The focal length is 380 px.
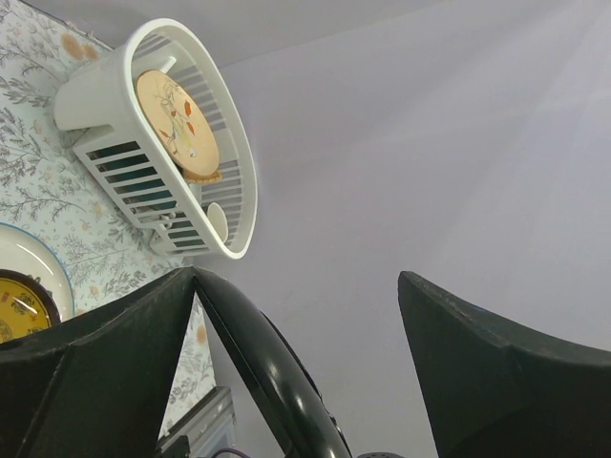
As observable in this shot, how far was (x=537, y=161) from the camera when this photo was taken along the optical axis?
0.690 meters

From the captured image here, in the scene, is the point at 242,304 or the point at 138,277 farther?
the point at 138,277

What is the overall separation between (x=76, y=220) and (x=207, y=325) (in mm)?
396

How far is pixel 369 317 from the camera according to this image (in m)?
0.785

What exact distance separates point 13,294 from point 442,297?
485mm

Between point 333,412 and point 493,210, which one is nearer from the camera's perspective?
point 493,210

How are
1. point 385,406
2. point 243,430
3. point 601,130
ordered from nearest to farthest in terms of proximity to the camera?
point 601,130, point 385,406, point 243,430

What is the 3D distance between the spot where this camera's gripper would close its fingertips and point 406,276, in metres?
0.043

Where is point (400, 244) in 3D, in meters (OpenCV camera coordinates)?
(0.209, 0.025, 0.764)

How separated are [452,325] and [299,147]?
760mm

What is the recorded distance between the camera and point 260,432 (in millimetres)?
878

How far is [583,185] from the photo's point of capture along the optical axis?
66.7cm

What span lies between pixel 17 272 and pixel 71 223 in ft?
0.452

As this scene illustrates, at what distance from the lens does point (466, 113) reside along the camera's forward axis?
728 mm

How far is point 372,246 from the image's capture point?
783 millimetres

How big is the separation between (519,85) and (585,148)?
0.164 meters

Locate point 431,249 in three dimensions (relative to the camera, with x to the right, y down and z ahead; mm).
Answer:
(267, 34, 744)

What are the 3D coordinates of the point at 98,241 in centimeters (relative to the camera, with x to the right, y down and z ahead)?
(-31.4, 1.5, 58.6)

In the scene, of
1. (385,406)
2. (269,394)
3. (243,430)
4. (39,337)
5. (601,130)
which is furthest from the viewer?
(243,430)

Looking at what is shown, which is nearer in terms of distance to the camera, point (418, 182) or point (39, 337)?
point (39, 337)

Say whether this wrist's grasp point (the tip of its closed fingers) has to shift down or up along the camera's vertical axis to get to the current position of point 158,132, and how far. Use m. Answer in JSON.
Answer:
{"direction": "up", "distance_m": 0.178}

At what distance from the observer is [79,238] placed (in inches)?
21.77

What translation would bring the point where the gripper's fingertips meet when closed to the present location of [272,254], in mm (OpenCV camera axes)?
(-56, 31, 697)

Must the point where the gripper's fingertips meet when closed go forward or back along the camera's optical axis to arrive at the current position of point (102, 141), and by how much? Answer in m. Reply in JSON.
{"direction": "forward", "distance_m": 0.379}

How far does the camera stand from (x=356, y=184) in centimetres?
79.3

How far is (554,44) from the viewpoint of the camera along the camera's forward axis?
0.686 meters

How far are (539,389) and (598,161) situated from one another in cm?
79.2
